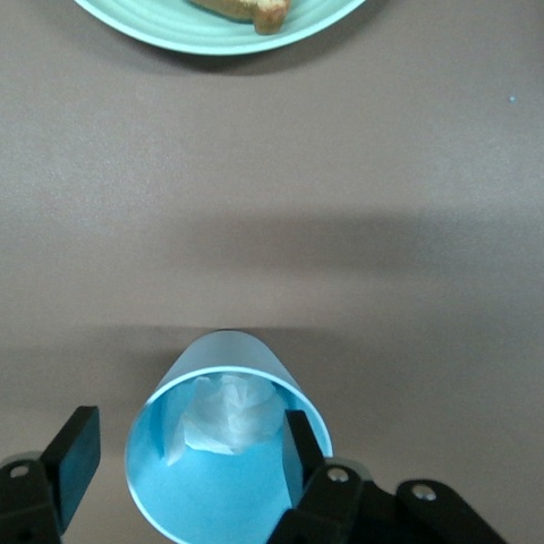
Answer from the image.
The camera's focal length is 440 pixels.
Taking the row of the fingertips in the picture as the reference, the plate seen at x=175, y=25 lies above it.
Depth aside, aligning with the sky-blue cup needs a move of 8 millimeters to the right and 32 millimeters down.
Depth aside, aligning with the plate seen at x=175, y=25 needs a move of 10 millimeters to the left and 177 millimeters up.
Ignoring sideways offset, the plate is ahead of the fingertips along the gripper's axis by 59 millimeters.
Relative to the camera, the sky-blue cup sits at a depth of 183 millimeters.
